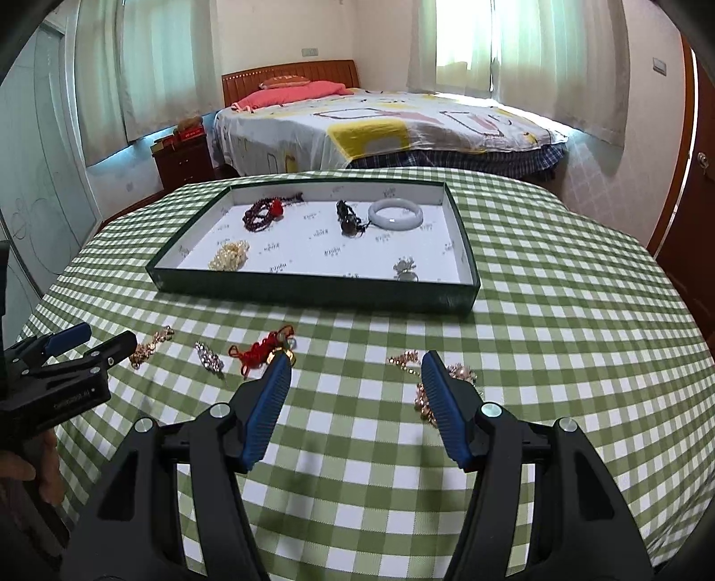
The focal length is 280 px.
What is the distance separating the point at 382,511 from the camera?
114 millimetres

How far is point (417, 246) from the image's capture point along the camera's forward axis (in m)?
0.289

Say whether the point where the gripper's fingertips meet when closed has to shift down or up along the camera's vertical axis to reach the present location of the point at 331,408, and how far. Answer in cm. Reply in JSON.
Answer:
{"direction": "down", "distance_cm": 4.1}

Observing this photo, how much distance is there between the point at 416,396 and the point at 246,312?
0.159m

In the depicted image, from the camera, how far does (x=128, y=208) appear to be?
1776 millimetres

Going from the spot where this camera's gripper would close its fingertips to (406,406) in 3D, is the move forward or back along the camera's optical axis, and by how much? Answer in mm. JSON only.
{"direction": "forward", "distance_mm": 35}

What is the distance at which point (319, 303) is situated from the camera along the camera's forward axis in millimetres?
229

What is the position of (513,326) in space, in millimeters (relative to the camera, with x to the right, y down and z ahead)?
(132, 32, 205)

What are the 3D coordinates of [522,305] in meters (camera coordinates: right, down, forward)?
(0.152, 0.016, 0.221)

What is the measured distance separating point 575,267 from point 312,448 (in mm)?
339

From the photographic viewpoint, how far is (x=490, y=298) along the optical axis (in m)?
0.230

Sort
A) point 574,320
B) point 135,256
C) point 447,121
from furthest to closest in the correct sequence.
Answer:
point 447,121 → point 135,256 → point 574,320

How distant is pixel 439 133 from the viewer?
66.6cm

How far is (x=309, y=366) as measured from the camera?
0.190 meters

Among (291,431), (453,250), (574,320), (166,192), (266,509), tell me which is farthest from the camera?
(166,192)

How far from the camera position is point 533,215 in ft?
1.124

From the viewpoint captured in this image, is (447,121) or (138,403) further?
(447,121)

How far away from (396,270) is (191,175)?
86.27 inches

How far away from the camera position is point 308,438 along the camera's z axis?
0.150m

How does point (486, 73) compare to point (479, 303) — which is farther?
point (486, 73)

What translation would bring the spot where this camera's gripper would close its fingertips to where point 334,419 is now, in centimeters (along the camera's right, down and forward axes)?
(-1.6, 4.7, 3.1)

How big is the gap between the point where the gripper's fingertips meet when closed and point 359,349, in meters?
0.071

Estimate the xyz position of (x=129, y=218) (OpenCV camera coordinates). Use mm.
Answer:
(-517, -159, 451)

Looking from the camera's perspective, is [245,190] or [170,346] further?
[245,190]

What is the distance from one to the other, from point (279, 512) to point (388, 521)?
0.200 ft

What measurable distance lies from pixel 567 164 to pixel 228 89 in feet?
8.510

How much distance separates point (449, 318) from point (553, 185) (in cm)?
166.9
